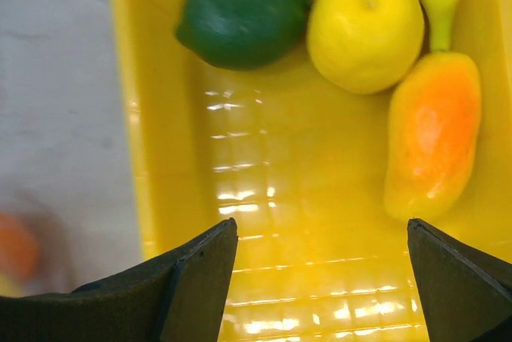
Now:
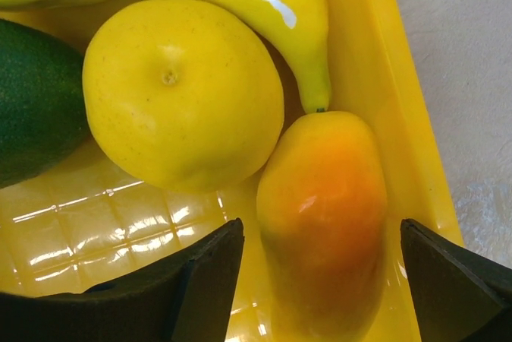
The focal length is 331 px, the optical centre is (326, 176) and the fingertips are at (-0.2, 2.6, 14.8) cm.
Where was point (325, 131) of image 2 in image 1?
[445, 63]
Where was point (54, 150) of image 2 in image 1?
[283, 48]
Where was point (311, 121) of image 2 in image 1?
[436, 56]
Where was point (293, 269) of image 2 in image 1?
[412, 143]
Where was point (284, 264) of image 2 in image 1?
[408, 140]
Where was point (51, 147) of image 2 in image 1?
[282, 46]
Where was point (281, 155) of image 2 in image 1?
[412, 75]
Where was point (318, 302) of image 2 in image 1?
[428, 168]
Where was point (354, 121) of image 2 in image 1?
[467, 60]
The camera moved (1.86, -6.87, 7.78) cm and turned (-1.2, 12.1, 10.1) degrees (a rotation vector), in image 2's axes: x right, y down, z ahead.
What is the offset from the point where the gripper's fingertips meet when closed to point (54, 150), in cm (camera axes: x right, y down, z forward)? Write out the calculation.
Match in image 1: (283, 48)
Lens distortion: small
Without the rotation = (283, 48) rotated by (1.2, -12.1, -10.1) degrees = (184, 49)
Parallax in x = 184 - 54 = 130 px
Pixels from centre = 184 - 326 = -142 px
Depth = (focal length * move right - pixels from centre * move ahead) / parallax = (331 * 1.86 - (-142) * 7.78) / 130 = (615.66 - (-1104.76)) / 130 = 1720.42 / 130 = 13.2 cm
Right of the camera ~ -11.0 cm
Down from the camera ~ -1.1 cm
Offset = (right, down, depth) - fingertips = (-11.0, -1.1, 13.2) - (-0.2, 2.6, 14.8) = (-10.8, -3.7, -1.6) cm
If I closed now, would that point be between the fingertips? no
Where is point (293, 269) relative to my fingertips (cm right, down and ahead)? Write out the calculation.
Match in image 1: (412, 143)
Lens distortion: small
Without the rotation = (412, 143) rotated by (1.2, -12.1, -10.1) degrees = (333, 129)
Parallax in y = 129 - 269 = -140 px
Pixels from centre = 129 - 176 = -47 px
Depth = (focal length * move down - pixels from centre * move ahead) / parallax = (331 * (-6.87) - (-47) * 7.78) / (-140) = (-2273.97 - (-365.66)) / (-140) = -1908.31 / (-140) = 13.6 cm
Right of the camera = (x - centre x) * depth / focal length = (293 - 326) * 13.6 / 331 = -1.4 cm
Down from the camera = (y - centre y) * depth / focal length = (269 - 176) * 13.6 / 331 = 3.8 cm
Offset = (right, down, depth) - fingertips = (-1.4, 3.8, 13.6) - (-0.2, 2.6, 14.8) = (-1.2, 1.2, -1.2) cm
If I closed now, would that point be between the fingertips? yes
